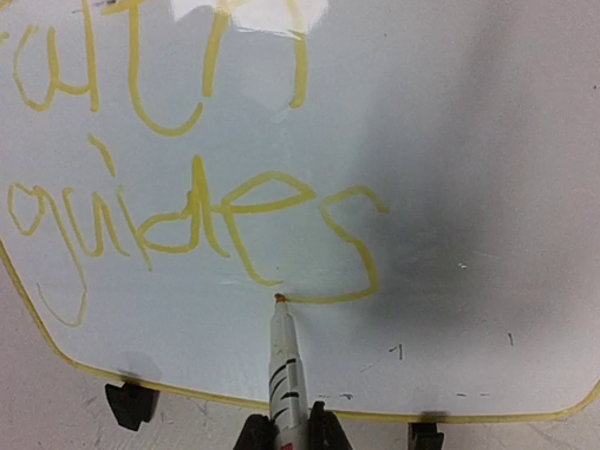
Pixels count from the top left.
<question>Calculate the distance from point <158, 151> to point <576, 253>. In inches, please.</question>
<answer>My estimate is 6 in.</answer>
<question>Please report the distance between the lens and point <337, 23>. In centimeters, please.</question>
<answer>Depth: 10 cm.</answer>
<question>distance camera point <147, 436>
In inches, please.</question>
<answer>Point <147, 436> sits about 8 in away.</answer>
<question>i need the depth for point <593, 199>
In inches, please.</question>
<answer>Close to 4 in.</answer>
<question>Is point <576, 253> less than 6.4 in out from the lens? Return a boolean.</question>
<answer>True</answer>
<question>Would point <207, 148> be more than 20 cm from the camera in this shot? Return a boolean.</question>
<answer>False</answer>
